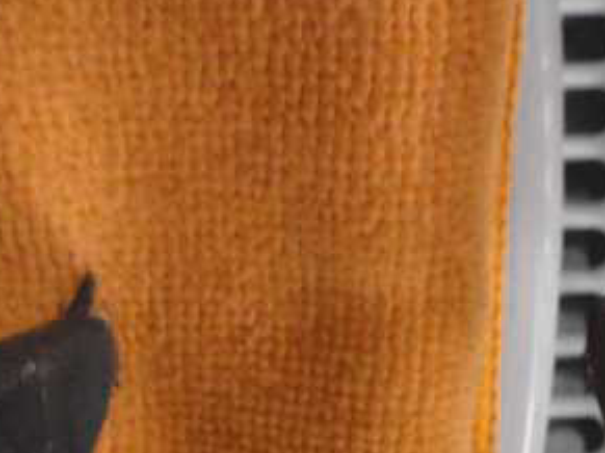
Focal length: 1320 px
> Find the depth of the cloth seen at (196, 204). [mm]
around 151 millimetres
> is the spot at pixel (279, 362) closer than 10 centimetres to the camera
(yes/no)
no
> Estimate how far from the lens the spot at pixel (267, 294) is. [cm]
around 15.2 centimetres
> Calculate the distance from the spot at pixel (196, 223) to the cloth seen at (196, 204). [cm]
around 0.2 centimetres
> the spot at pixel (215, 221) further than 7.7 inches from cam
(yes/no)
no
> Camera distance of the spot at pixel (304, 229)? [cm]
around 14.9 centimetres
